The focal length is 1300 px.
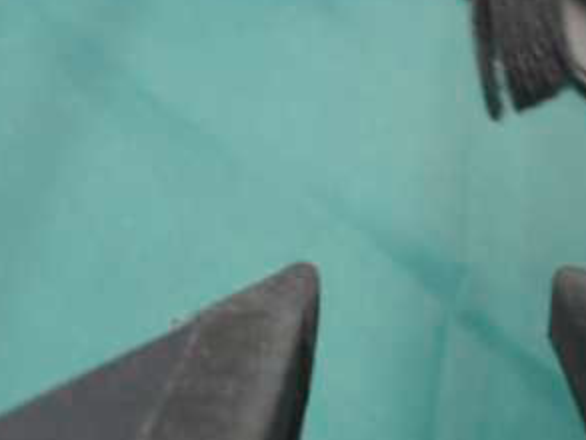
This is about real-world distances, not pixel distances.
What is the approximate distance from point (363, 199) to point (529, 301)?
0.09 meters

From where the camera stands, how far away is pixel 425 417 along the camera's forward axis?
0.48 metres

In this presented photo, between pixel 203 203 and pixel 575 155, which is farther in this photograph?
pixel 575 155

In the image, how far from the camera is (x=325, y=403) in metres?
0.45

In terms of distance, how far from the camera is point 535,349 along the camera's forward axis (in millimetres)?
552

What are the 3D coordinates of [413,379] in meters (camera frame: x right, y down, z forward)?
(0.045, 0.060, 0.490)

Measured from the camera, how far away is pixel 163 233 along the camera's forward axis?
45.3 centimetres

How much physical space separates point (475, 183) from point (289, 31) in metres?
0.11

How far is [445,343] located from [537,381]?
0.05m

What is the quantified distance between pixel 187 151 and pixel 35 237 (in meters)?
0.09

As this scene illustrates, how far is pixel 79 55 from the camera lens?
0.48 meters

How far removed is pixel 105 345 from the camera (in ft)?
1.33

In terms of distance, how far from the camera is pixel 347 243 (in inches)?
20.30

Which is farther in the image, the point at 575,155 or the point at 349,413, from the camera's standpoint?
the point at 575,155

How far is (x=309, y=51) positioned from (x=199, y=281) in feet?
0.55

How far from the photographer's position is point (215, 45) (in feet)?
1.77

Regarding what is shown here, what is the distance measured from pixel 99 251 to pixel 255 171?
3.79 inches

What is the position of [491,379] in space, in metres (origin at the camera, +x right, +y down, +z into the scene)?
(0.079, 0.064, 0.520)

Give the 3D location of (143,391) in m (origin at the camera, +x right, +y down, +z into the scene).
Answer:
(-0.012, 0.013, 0.100)

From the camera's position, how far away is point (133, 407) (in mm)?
96
